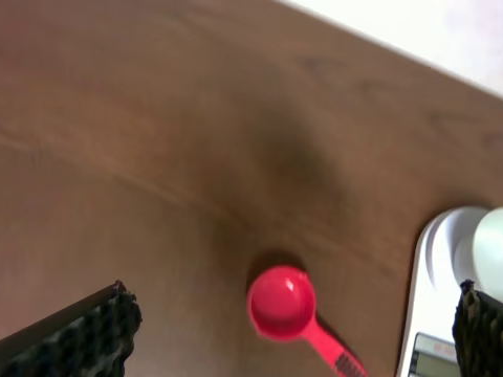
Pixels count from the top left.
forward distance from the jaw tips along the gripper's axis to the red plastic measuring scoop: 185 millimetres
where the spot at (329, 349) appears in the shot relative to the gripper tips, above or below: below
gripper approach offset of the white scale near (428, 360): 156 millimetres
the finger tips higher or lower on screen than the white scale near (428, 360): higher
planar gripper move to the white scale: right 128 millimetres, down 229 millimetres
